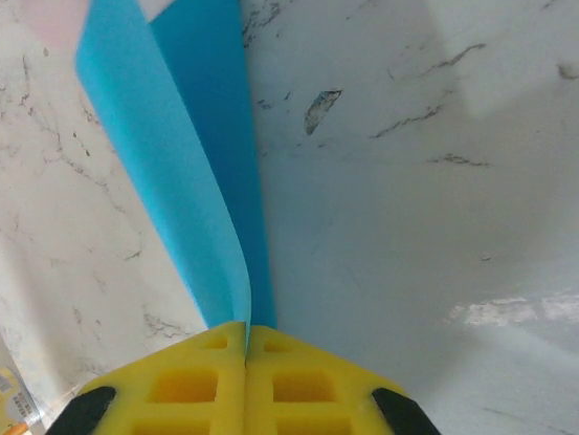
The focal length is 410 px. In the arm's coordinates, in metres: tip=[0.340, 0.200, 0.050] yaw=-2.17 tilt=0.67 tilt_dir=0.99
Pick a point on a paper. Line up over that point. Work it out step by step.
Paper: at (181, 142)
Going straight down, the gripper lands at: (328, 267)
Offset right in the image ≈ -0.048 m
Offset up in the image ≈ 0.031 m
Image right, in the arm's axes = (cos(yaw), sin(yaw)) = (cos(-2.17), sin(-2.17)) = (-0.564, -0.826)
Image up, in the arm's axes = (-sin(yaw), cos(yaw)) = (0.826, -0.564)
Move = offset right × image right + offset up × image up = -0.048 × (-0.564, -0.826) + 0.031 × (0.826, -0.564) = (0.053, 0.022) m
New position = tip + move = (0.340, 0.200) + (0.053, 0.022) = (0.393, 0.222) m
Distance to move = √(0.053² + 0.022²) = 0.057 m
Lined up before moving (within 0.02 m)? 0.057 ≥ 0.02, so no
